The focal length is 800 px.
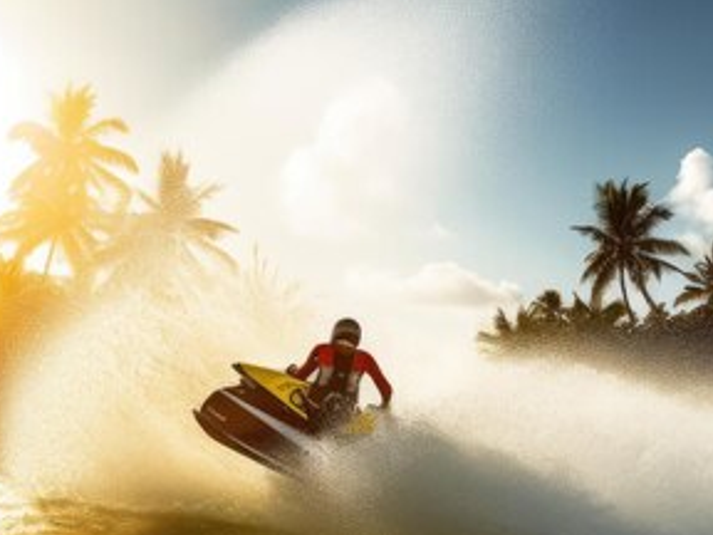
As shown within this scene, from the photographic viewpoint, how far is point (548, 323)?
53660 millimetres

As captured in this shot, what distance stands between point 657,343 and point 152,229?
24823mm

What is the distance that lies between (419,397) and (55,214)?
30041 mm

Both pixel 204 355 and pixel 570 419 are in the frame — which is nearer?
pixel 570 419

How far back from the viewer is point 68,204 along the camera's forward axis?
118 feet

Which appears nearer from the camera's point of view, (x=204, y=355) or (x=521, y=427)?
(x=521, y=427)

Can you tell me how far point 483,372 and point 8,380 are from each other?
66.6 ft

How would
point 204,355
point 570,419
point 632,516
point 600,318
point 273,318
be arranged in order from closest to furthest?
point 632,516 → point 570,419 → point 204,355 → point 273,318 → point 600,318

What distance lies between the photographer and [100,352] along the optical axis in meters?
12.2

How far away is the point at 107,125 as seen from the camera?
36.5 meters

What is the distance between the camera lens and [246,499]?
31.2 ft

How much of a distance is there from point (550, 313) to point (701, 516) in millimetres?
51707

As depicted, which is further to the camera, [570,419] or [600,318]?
[600,318]

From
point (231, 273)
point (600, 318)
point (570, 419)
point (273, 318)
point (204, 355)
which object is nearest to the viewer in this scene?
point (570, 419)

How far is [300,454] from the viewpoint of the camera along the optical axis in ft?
27.2

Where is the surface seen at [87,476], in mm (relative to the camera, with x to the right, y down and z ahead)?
(-3780, 2954, 10652)

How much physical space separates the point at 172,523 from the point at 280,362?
5028 mm

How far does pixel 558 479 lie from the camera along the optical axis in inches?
312

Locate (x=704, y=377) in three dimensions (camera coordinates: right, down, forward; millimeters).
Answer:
(15502, 5138, 39255)

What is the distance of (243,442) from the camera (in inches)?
334

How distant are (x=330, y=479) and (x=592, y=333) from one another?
40.1 meters

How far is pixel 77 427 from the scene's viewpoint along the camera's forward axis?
11.0 metres

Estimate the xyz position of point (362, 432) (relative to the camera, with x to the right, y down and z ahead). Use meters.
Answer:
(0.04, 1.78, 8.62)
